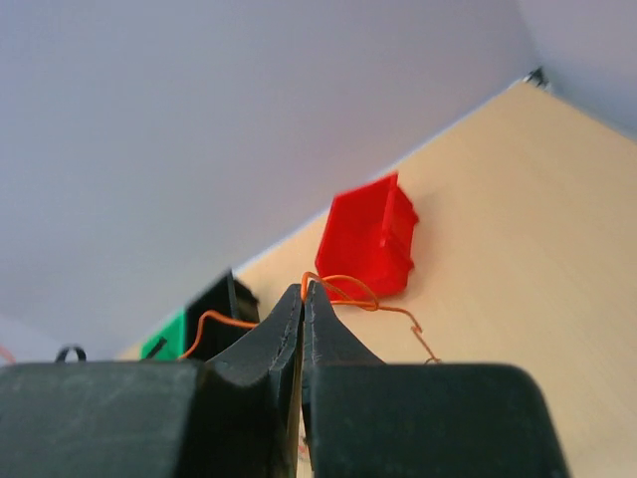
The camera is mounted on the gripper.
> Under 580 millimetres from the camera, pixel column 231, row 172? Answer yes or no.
No.
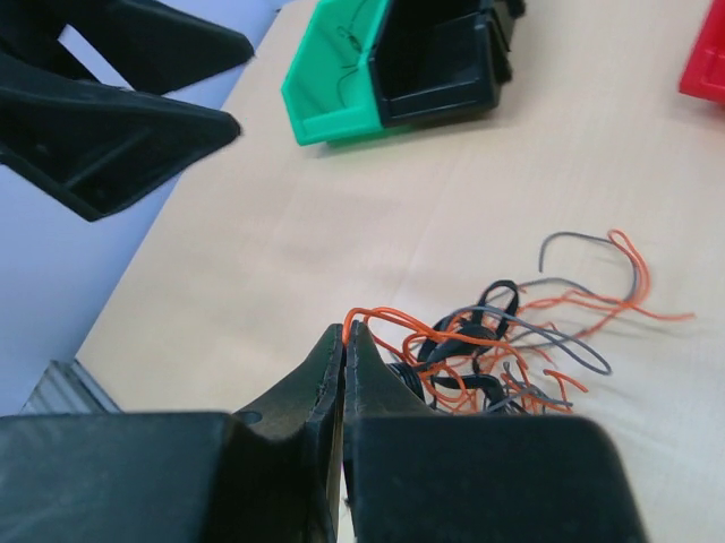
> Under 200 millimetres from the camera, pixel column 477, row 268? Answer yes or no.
No.
